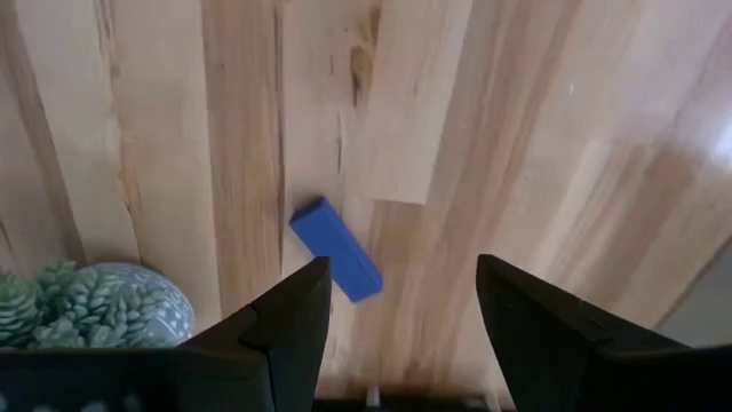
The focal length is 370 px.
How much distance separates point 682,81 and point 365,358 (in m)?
0.29

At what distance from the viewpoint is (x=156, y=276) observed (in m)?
0.24

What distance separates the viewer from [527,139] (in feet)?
0.72

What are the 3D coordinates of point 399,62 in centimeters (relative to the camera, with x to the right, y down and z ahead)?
(1.4, -7.7, 19.7)

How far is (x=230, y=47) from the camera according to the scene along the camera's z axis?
19.1cm

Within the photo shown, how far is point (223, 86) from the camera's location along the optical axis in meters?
0.20

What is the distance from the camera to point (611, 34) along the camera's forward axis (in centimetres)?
19.3

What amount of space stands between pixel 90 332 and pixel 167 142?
107 mm

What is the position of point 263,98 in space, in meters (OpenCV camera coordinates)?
(-0.061, -0.060, 0.204)

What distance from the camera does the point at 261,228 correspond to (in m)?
0.24

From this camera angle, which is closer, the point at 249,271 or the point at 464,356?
the point at 249,271

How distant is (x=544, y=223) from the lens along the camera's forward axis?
9.82 inches

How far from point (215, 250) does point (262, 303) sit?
0.644 ft

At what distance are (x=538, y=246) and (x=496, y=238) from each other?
0.103 feet

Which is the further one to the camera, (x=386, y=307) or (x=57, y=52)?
(x=386, y=307)

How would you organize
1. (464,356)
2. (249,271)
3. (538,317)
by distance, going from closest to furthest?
(538,317) → (249,271) → (464,356)

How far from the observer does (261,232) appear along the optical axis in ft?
0.81

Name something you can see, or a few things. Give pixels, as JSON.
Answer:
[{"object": "purple block", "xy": [334, 252]}]
